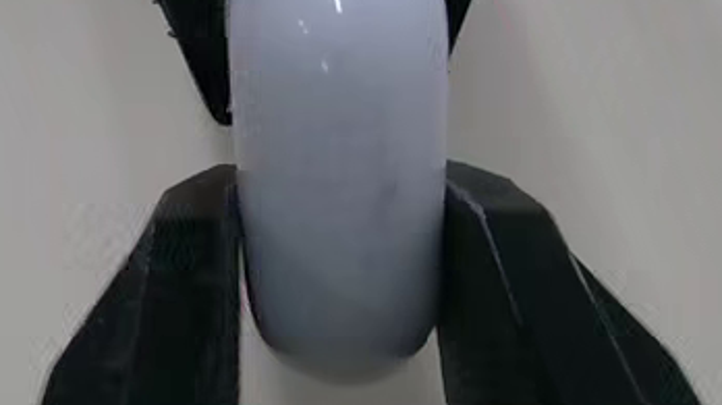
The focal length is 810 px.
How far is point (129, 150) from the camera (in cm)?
18.7
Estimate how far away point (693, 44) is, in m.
0.226
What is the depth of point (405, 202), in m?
0.075
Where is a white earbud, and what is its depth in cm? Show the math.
Position in the image: (337, 9)
Endpoints: (234, 142), (445, 130)
Apparent size = √((445 − 234)² + (142 − 130)²) = 211 px
Actual size ≈ 2.0 cm
Distance = focal length × actual size / apparent size = 810 × 2.0 / 211 = 7.7 cm
